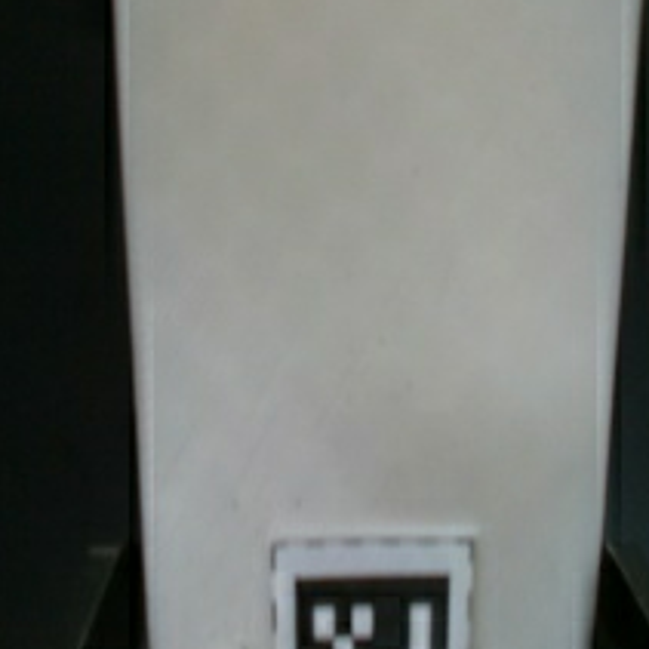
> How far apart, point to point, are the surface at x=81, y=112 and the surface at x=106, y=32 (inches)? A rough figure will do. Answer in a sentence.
The distance of the surface at x=81, y=112 from the surface at x=106, y=32 is about 1 in.
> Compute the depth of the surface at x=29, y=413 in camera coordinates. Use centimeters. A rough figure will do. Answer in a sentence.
The z-distance from the camera to the surface at x=29, y=413 is 24 cm.
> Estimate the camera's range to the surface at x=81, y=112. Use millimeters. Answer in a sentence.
From where the picture was taken, the surface at x=81, y=112 is about 217 mm away.
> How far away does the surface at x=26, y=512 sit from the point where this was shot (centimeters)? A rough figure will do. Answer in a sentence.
The camera is separated from the surface at x=26, y=512 by 25 cm.
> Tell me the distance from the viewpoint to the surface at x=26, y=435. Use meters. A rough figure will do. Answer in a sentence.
From the lens, the surface at x=26, y=435 is about 0.24 m away.
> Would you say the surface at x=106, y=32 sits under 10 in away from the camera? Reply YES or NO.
YES
